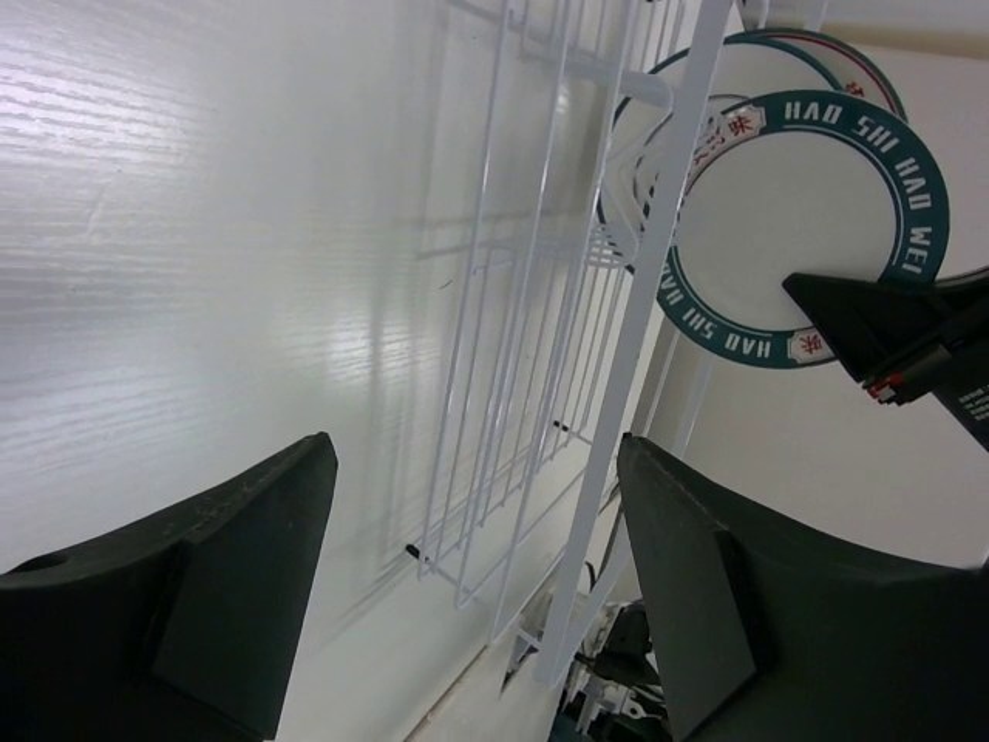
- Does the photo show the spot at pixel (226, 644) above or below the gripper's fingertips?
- below
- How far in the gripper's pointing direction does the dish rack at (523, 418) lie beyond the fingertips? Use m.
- 0.203 m
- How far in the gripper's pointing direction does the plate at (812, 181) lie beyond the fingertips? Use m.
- 0.262 m
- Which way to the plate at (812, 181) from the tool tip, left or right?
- right
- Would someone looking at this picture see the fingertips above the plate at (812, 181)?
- no
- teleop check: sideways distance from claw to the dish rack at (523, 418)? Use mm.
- right by 27 mm
